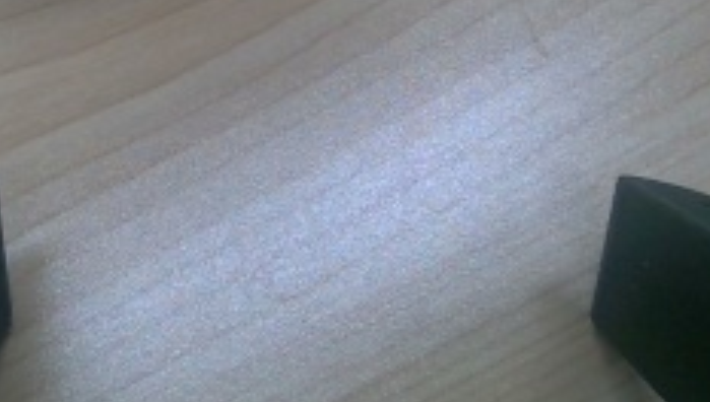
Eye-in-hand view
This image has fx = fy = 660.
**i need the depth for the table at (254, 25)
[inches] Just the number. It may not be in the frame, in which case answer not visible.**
5.8

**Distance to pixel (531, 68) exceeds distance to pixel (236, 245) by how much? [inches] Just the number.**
1.1

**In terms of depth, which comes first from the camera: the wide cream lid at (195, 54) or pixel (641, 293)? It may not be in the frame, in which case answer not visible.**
not visible

